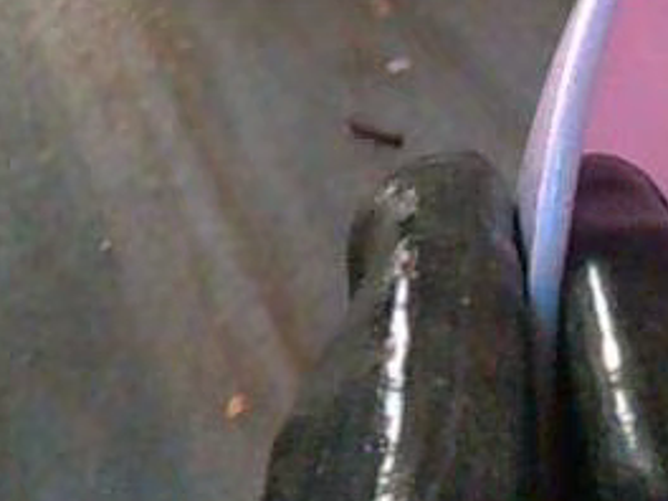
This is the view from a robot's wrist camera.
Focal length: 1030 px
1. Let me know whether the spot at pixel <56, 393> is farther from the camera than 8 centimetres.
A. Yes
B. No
A
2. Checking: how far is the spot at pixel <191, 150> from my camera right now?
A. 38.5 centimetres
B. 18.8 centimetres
B
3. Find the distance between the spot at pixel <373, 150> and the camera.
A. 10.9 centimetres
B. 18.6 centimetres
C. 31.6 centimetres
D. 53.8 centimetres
B
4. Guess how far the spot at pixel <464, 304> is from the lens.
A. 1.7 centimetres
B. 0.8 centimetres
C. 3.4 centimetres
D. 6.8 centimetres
D
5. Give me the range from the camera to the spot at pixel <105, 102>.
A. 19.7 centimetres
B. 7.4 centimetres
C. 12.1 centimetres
A
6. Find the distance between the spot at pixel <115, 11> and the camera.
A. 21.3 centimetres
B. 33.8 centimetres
A
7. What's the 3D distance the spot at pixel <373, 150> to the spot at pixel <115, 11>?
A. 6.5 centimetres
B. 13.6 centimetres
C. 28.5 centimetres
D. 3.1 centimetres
A
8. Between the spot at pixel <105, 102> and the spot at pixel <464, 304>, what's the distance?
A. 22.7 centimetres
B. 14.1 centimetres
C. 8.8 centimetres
B
